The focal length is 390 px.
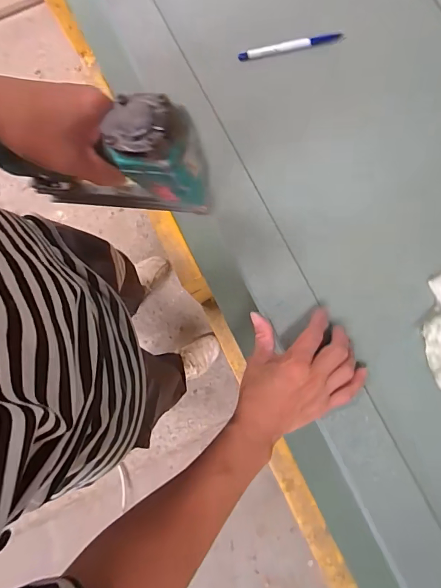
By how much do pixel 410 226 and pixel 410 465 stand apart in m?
0.419

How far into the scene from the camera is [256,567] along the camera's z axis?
1.114 m

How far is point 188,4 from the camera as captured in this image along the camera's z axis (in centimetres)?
111.1

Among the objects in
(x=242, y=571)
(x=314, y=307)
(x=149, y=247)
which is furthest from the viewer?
(x=149, y=247)

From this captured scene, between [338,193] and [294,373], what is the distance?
42.8cm

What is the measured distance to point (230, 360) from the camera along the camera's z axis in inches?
32.83

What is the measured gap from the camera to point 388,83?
1.871 ft

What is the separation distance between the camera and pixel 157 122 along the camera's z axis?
0.965ft

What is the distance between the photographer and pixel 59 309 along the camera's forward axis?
1.076 ft

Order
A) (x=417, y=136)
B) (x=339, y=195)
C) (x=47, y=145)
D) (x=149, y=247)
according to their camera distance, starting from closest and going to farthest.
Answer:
(x=47, y=145) < (x=417, y=136) < (x=339, y=195) < (x=149, y=247)

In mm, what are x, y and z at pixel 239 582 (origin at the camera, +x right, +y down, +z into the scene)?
(56, 789, 1101)

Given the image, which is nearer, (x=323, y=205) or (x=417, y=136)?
(x=417, y=136)

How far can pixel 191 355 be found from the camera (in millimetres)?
1174

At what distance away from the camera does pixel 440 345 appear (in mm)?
424

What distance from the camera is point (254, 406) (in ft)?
1.312

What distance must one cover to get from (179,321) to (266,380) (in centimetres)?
87.7

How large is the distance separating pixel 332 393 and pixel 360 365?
0.178 ft

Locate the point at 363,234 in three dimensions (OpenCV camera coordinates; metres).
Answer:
(0.265, -0.111, 0.697)

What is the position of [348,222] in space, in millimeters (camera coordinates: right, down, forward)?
(239, -135, 705)

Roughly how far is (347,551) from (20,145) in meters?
0.610

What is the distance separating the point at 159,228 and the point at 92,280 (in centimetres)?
21.4

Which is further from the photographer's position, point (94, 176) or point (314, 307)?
point (314, 307)

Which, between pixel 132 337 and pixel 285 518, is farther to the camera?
pixel 285 518
